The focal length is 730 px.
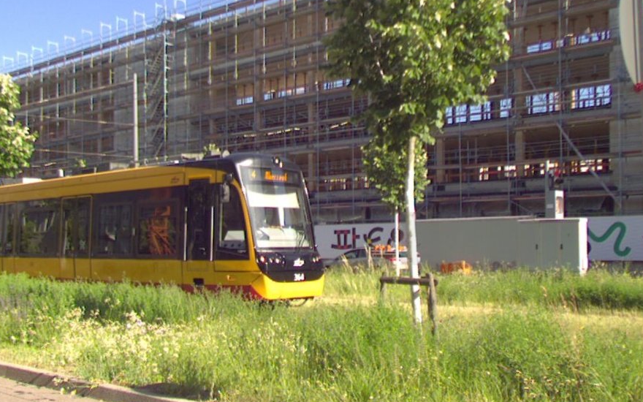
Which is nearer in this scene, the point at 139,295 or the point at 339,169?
the point at 139,295

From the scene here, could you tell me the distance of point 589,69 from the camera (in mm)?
45315

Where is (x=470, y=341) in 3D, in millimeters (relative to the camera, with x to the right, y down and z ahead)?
(1415, 1314, 7058)

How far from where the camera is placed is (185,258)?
15.6 meters

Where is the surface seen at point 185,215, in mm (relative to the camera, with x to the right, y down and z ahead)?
(-2942, 312, 15601)

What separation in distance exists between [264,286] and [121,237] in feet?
13.7

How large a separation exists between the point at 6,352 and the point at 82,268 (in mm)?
9533

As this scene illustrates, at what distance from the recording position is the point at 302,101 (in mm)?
54393

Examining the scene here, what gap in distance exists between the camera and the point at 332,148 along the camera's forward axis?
51378 millimetres

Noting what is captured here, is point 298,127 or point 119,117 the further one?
point 119,117

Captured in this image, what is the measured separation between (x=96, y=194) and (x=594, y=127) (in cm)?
3373

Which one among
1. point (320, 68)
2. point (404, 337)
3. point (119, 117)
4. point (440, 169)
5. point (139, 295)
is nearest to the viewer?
point (404, 337)

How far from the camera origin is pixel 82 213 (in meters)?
18.5

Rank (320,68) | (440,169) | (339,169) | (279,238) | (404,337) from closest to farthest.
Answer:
1. (404,337)
2. (320,68)
3. (279,238)
4. (440,169)
5. (339,169)

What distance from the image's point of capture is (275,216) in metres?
16.8

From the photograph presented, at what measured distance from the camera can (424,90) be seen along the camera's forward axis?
7849mm

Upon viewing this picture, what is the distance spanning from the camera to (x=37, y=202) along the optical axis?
19.9 meters

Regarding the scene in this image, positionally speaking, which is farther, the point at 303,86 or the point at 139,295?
the point at 303,86

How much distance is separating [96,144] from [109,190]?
187 ft

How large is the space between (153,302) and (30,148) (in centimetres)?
454

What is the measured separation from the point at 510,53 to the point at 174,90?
59133mm

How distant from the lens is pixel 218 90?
2347 inches

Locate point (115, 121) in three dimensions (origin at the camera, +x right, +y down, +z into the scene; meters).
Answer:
(-20.01, -7.48, 69.91)
